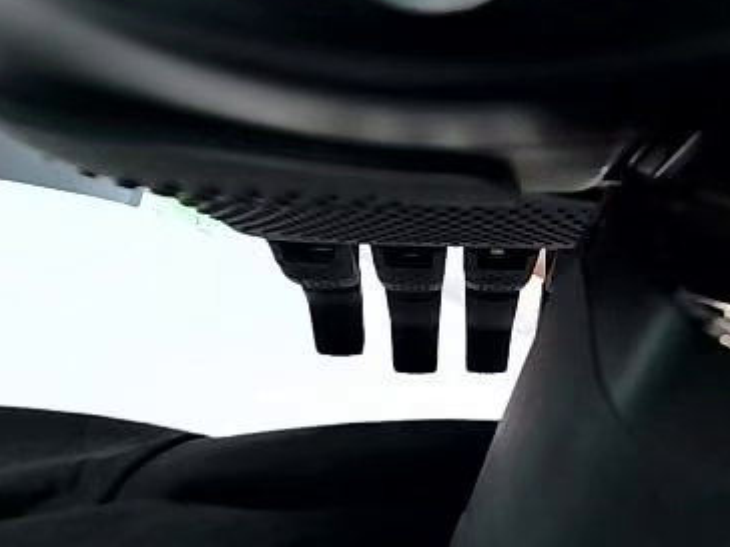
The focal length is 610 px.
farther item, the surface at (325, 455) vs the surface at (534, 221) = the surface at (325, 455)
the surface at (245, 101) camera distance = 5.7cm
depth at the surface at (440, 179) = 6.3cm
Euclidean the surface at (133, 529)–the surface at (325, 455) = 4.1cm
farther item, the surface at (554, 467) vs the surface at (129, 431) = the surface at (129, 431)
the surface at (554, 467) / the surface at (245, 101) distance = 4.4cm
